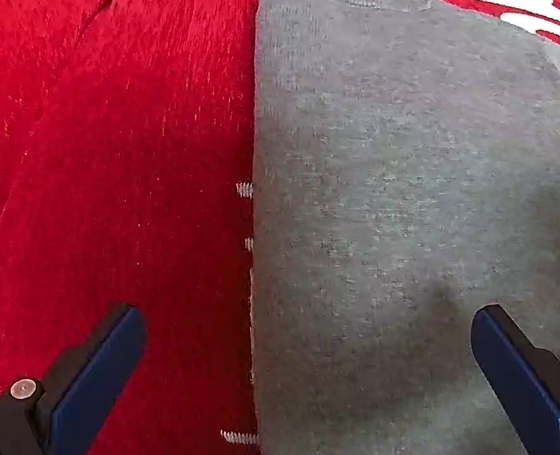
point (191,34) depth from viewpoint ... 21.6 cm.
point (213,368) depth from viewpoint ... 15.9 cm.
point (291,350) depth from viewpoint ... 12.4 cm.
